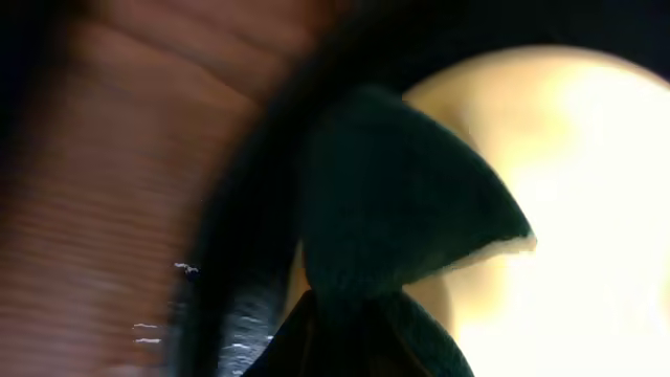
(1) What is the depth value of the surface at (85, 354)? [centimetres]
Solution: 11.7 centimetres
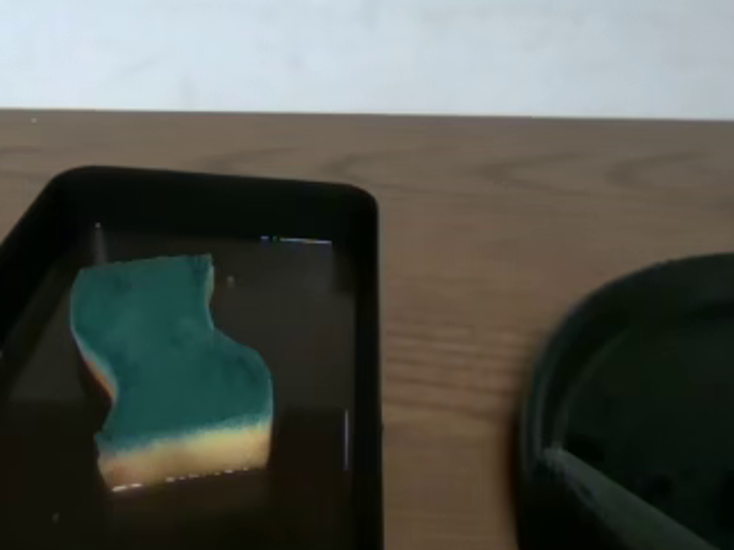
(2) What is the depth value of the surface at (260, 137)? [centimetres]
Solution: 55.4 centimetres
